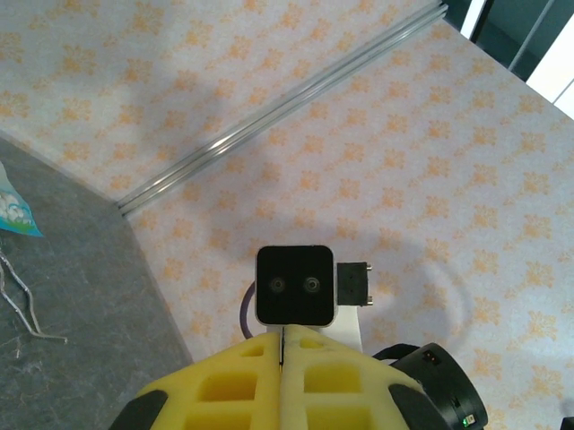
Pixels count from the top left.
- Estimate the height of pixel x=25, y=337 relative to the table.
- 0.0 centimeters
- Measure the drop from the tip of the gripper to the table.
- 25.2 centimeters
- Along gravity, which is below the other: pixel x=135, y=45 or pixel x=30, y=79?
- pixel x=30, y=79
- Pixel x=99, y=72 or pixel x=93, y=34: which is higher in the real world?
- pixel x=93, y=34
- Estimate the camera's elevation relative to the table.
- 26.5 centimeters
